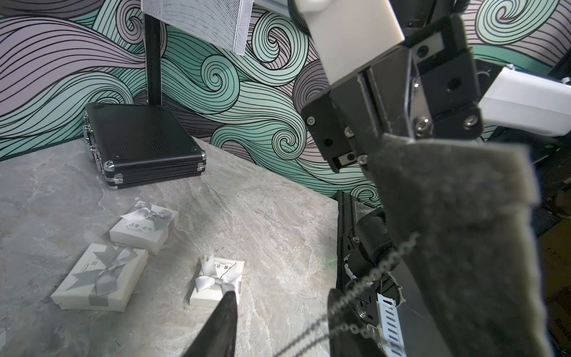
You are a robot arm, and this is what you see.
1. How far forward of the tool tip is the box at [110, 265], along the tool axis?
~13.1 centimeters.
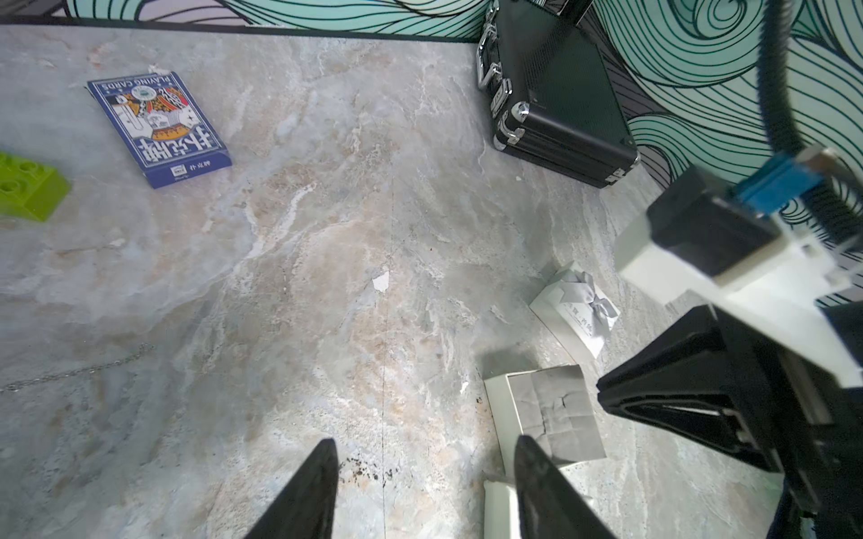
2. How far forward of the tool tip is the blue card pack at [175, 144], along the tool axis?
~19.4 centimeters.
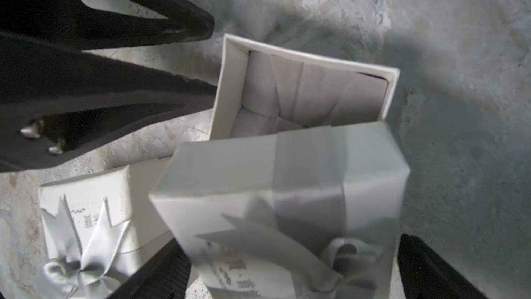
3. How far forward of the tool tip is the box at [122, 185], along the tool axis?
~2.5 centimeters.
